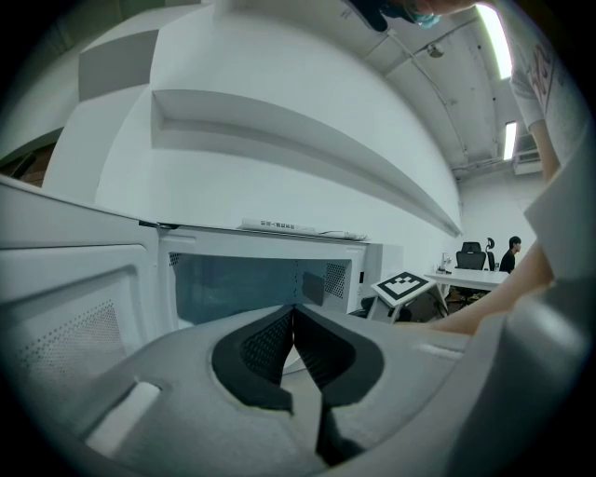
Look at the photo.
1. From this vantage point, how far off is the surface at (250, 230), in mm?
It's 184 millimetres away.
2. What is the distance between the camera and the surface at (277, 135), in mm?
Looks like 551 millimetres.
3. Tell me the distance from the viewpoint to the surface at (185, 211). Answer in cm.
The camera is 41.0 centimetres from the surface at (185, 211).
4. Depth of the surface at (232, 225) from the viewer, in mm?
Close to 480 millimetres.
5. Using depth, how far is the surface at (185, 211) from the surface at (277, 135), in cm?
Close to 49.8 centimetres.
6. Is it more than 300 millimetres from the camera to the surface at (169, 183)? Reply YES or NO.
YES
